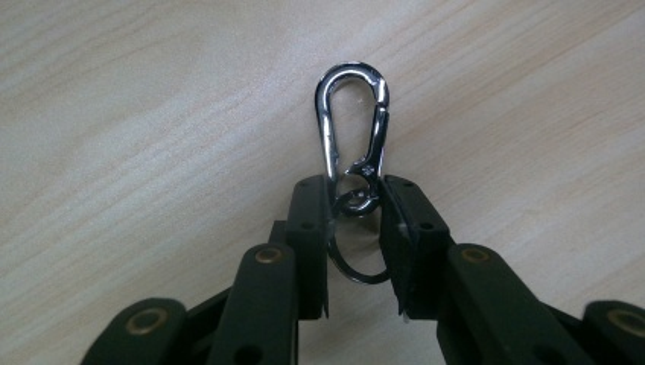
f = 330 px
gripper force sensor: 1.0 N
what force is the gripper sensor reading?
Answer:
1.0 N
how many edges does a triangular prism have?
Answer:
nine
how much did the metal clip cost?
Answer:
can't tell from a photo
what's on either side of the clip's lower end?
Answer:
the dark gripper fingers
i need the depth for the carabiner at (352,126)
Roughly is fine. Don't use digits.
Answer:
eleven centimetres
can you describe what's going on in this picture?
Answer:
a shiny metal carabiner with a ring at its lower end sits between two dark gripper fingers. behind it is a pale surface with a wood grain pattern, and nothing else is around.
